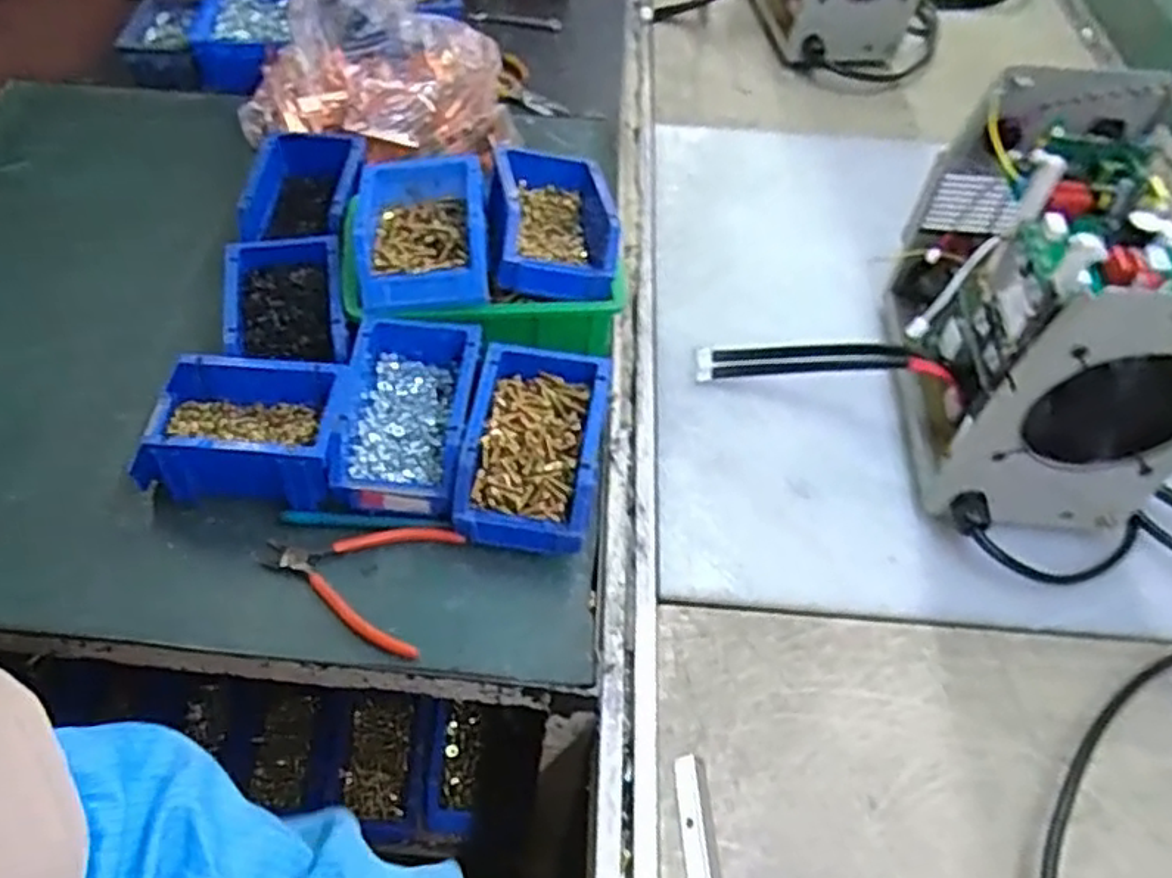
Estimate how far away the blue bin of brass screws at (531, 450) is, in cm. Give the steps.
Edges: (542, 350), (513, 551)
True size across the line of sight ≈ 16.2 cm
Size in pixels = sqrt((542 - 513)^2 + (551 - 350)^2) = 203 px
Focal length ≈ 850 px
Depth = focal length * true size / size in pixels = 850 * 16.2 / 203 = 67.8 cm
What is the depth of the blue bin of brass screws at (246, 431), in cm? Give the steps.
Edges: (139, 440), (328, 440)
True size across the line of sight ≈ 15.1 cm
Size in pixels = 328 - 139 = 189 px
Depth = focal length * true size / size in pixels = 850 * 15.1 / 189 = 67.9 cm
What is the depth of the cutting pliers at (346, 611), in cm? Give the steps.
Edges: (272, 545), (463, 545)
True size across the line of sight ≈ 14.5 cm
Size in pixels = 463 - 272 = 191 px
Depth = focal length * true size / size in pixels = 850 * 14.5 / 191 = 64.5 cm
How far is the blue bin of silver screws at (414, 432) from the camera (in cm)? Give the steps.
Edges: (404, 322), (404, 516)
True size across the line of sight ≈ 15.9 cm
Size in pixels = 516 - 322 = 194 px
Depth = focal length * true size / size in pixels = 850 * 15.9 / 194 = 69.7 cm
